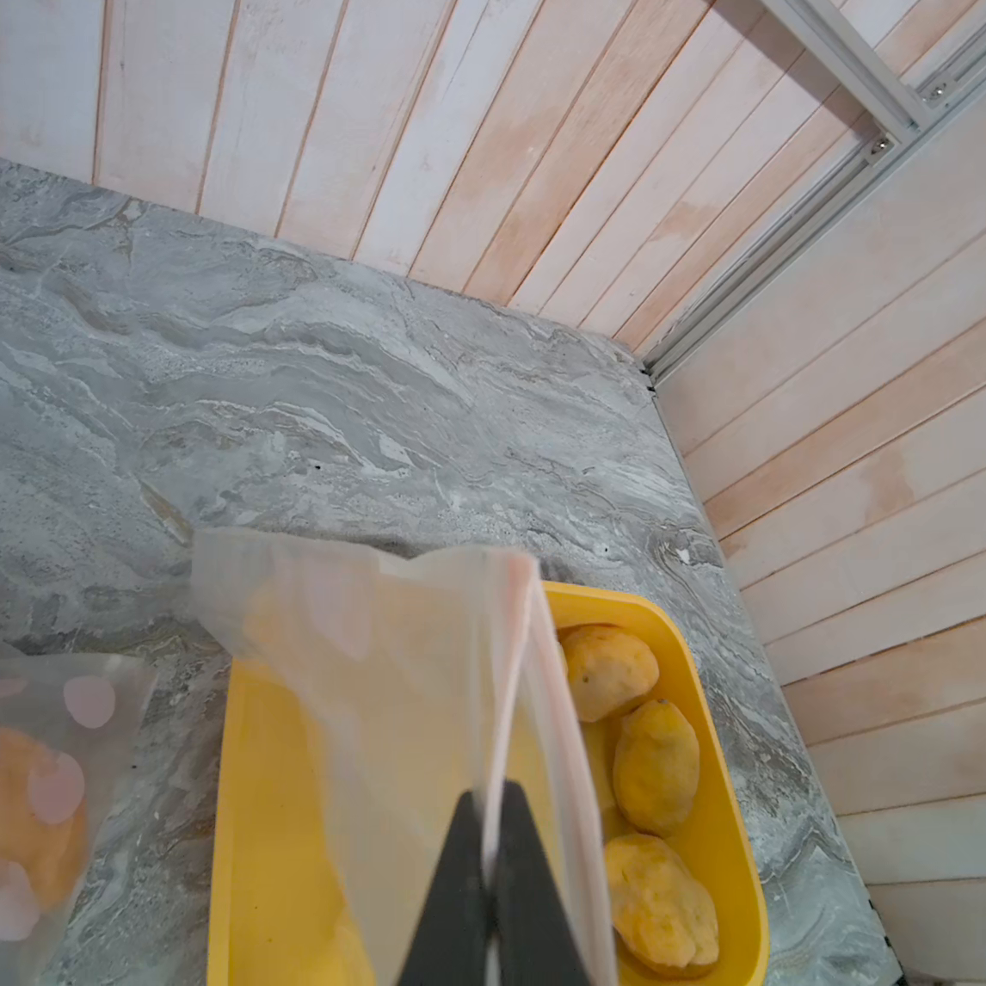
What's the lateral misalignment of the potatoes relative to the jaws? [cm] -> Right by 11.4 centimetres
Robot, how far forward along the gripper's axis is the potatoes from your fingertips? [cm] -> Roughly 21.4 centimetres
